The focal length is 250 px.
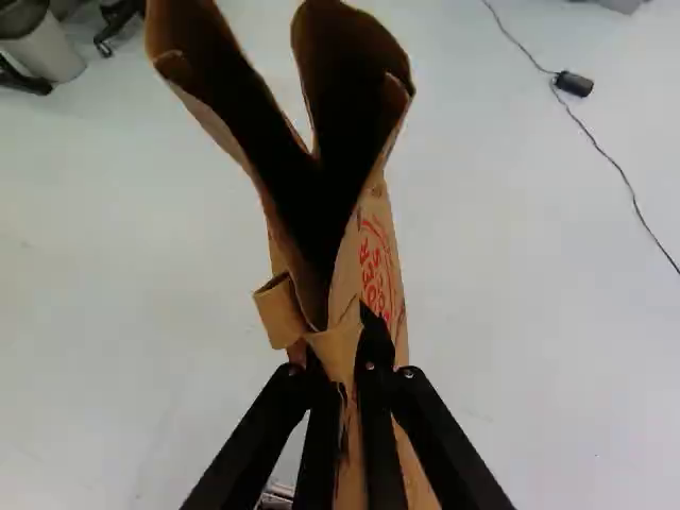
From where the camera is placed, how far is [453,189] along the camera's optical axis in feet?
3.589

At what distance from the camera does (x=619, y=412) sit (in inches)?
30.42

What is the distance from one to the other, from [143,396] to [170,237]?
58.7 centimetres

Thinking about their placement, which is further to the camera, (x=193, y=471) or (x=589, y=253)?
(x=589, y=253)

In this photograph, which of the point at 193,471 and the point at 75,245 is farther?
the point at 75,245

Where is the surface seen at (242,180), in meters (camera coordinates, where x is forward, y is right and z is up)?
(1.123, -0.480, 0.385)

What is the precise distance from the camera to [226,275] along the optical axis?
37.70 inches

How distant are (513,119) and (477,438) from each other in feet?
4.646

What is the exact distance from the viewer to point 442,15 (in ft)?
5.304

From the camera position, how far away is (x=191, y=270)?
967 mm

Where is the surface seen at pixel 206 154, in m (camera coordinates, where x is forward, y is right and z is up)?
(1.186, -0.680, 0.529)

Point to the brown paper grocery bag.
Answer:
(377, 256)

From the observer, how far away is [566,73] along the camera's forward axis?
1301 mm

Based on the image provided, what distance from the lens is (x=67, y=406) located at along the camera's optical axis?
79.2cm

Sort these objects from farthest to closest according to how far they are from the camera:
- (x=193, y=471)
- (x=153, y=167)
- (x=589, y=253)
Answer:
(x=153, y=167), (x=589, y=253), (x=193, y=471)

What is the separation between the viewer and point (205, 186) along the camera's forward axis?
1.116m

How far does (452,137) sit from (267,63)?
114.9 cm

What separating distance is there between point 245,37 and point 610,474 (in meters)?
2.655
